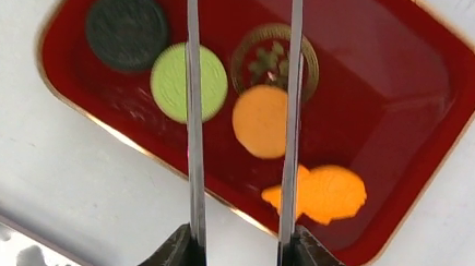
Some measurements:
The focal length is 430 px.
If a robot told to pick up whichever of the dotted round orange cookie at (259, 116) or the green round cookie at (167, 83) is on the left grabbed the wrong one, which did it grab?
the dotted round orange cookie
Would a coin placed midway between the dotted round orange cookie at (259, 116) and the green round cookie at (167, 83) be on the left of the green round cookie at (167, 83) in the photo?
no
